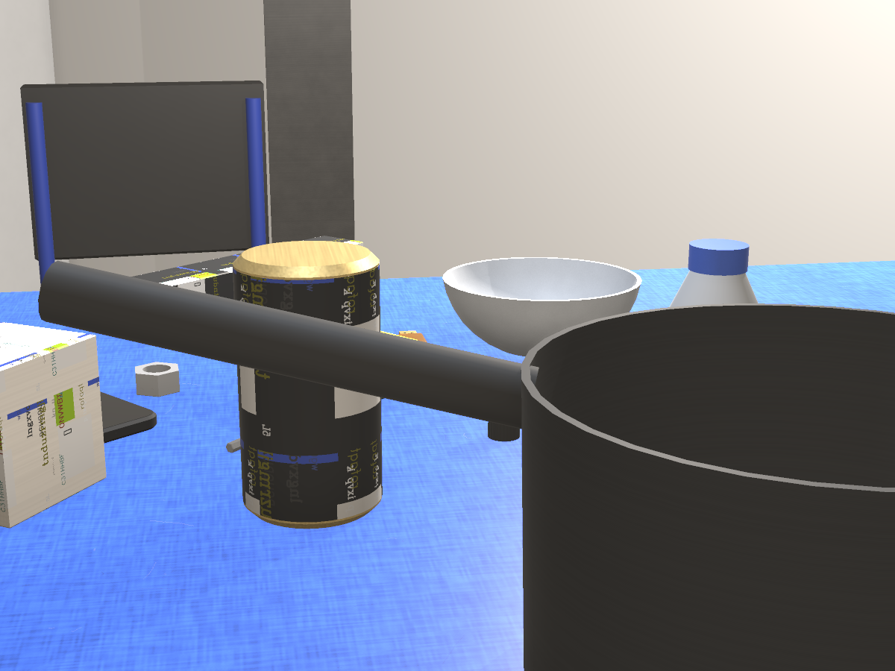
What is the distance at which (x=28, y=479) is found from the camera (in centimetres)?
58.7

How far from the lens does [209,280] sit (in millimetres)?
903

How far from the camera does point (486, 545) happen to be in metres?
0.56

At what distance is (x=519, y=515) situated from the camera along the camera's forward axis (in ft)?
1.95

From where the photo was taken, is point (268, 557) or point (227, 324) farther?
point (268, 557)

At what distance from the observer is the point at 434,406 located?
432 mm

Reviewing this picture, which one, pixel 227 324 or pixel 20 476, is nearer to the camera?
pixel 227 324

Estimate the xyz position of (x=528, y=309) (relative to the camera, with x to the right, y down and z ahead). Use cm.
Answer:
(5.1, -1.6, 80.4)

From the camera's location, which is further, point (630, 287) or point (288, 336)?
point (630, 287)

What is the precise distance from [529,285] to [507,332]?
4.38 inches

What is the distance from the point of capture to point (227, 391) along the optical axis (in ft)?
2.55

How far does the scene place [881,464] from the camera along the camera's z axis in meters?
0.51

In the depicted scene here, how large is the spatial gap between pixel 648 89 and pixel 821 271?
2197 mm

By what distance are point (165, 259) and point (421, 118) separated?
1102 millimetres

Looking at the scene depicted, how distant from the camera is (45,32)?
417.2 centimetres

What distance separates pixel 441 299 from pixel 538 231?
2.49 m

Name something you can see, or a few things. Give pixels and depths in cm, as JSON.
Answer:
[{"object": "nut", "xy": [157, 379], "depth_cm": 76.2}]

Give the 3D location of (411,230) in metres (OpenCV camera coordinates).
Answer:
(-0.104, -0.302, 3.670)
